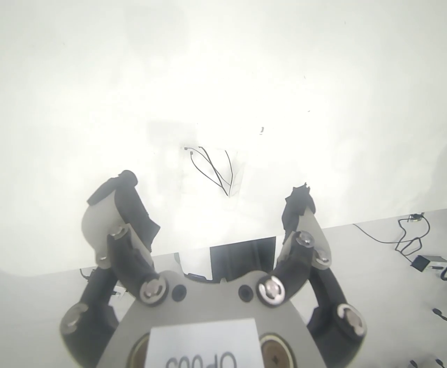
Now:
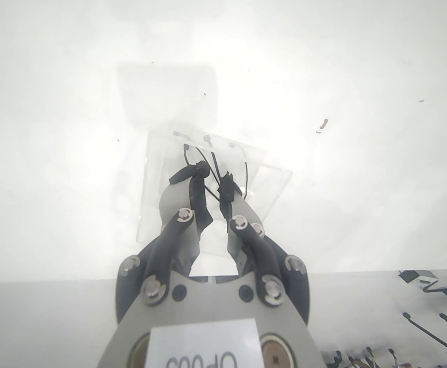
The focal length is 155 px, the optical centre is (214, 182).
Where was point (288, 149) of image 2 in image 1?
[248, 147]
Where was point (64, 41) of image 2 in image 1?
[132, 112]
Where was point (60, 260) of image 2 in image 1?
hidden
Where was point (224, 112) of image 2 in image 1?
[209, 132]
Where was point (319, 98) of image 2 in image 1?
[256, 119]
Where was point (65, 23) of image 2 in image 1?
[133, 105]
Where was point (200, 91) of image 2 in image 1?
[196, 124]
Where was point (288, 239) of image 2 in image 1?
[265, 207]
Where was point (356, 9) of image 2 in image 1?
[260, 82]
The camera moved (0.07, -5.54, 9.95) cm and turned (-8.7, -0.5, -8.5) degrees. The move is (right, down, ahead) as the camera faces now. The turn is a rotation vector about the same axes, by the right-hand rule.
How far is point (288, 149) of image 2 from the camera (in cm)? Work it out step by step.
Same point in image 1: (248, 147)
Lens distortion: small
With the camera's turn undone = (248, 147) rotated by (8.7, 0.5, 8.5) degrees = (258, 127)
Disparity in x = 258 − 288 = -30 px
Pixels from centre = 258 − 214 = 44 px
Depth = (focal length × move right − pixels from centre × move ahead) / disparity = (155 × 0.07 − 44 × 9.95) / (-30) = (10.85 − 437.8) / (-30) = -426.95 / (-30) = 14.2 cm
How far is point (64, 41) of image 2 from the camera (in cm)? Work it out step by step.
Same point in image 1: (132, 112)
Lens distortion: small
With the camera's turn undone = (132, 112) rotated by (8.7, 0.5, 8.5) degrees = (140, 69)
Disparity in x = 140 − 64 = 76 px
Pixels from centre = 140 − 214 = -74 px
Depth = (focal length × move right − pixels from centre × move ahead) / disparity = (155 × 0.07 − (-74) × 9.95) / 76 = (10.85 − (-736.3)) / 76 = 747.15 / 76 = 9.8 cm
